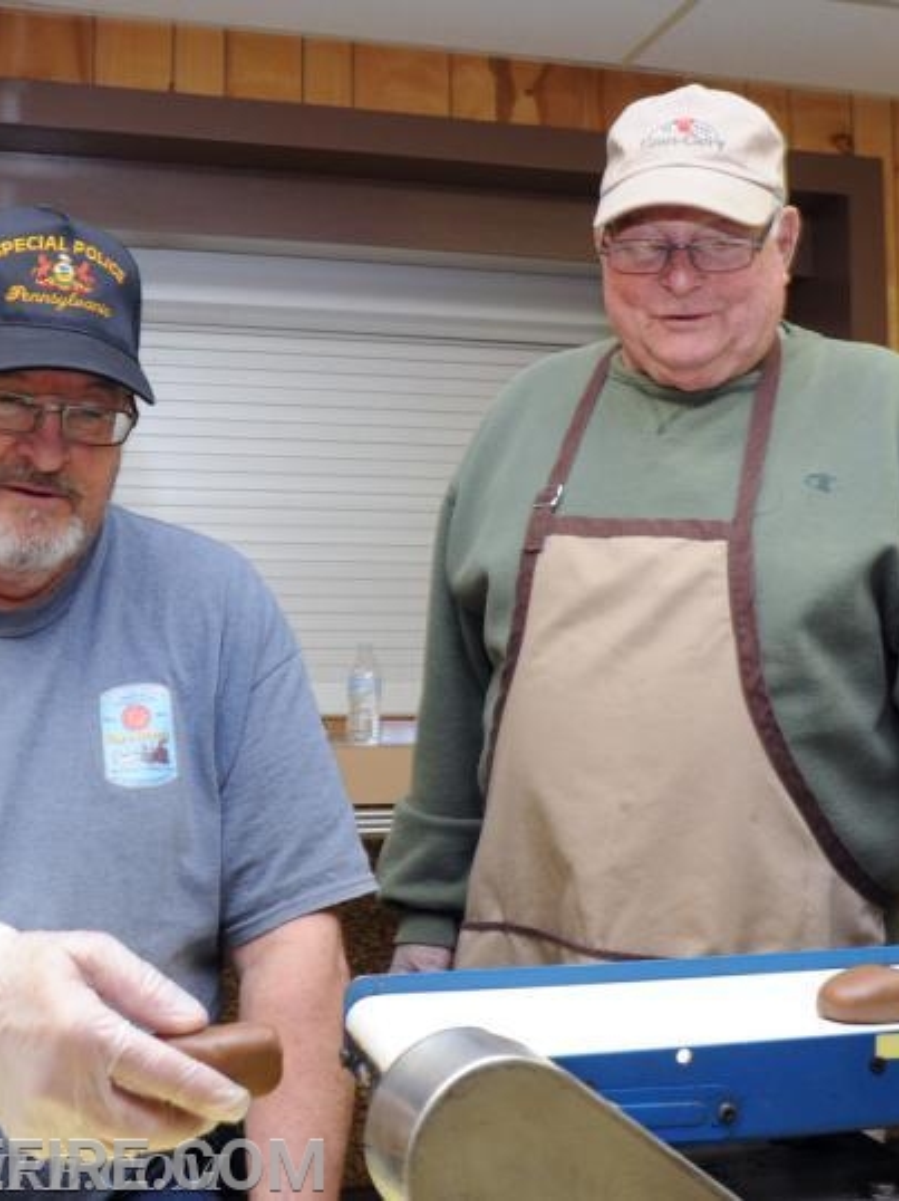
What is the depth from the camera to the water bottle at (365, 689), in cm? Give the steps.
Edges: (364, 645), (362, 744)
True span across the view ≈ 22.8 cm
Span in the image = √((364 − 362)² + (744 − 645)²) = 99 px
Focal length ≈ 1600 px
Distance from the camera = focal length × true span / span in the image = 1600 × 22.8 / 99 = 368.5 cm
